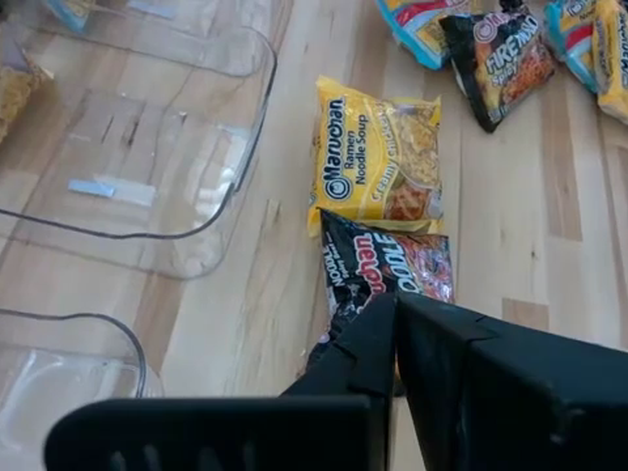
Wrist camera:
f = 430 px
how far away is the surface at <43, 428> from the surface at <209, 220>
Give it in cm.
17.8 centimeters.
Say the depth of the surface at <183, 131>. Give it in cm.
39.0 centimeters.
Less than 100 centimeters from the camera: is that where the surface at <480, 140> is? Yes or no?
Yes.
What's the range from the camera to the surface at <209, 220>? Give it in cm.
35.8 centimeters.
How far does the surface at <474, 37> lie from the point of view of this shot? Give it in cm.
40.6 centimeters.
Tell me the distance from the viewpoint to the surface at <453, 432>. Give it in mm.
62 millimeters.
